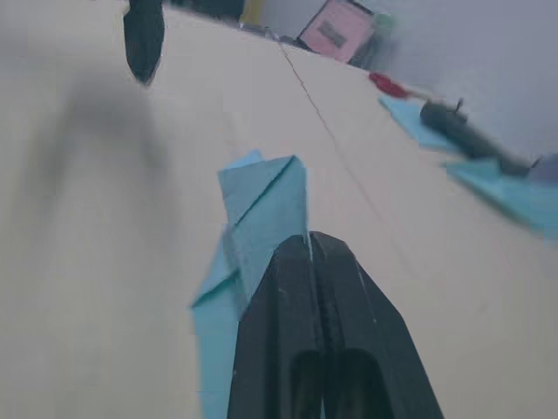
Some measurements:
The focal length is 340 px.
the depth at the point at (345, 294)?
~6.6 cm
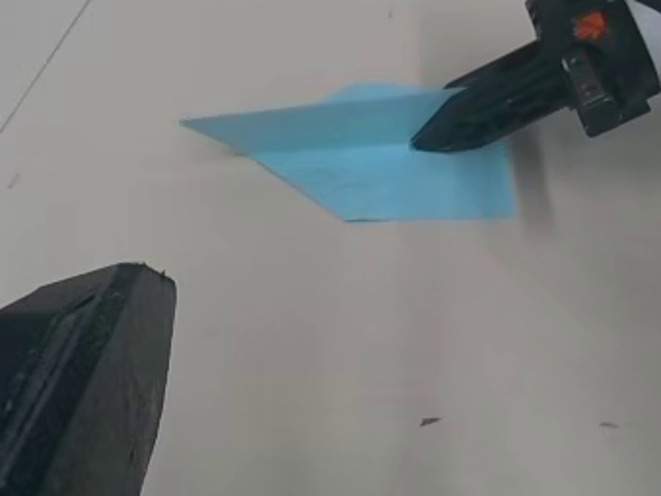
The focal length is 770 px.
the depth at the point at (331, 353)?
~28.7 cm
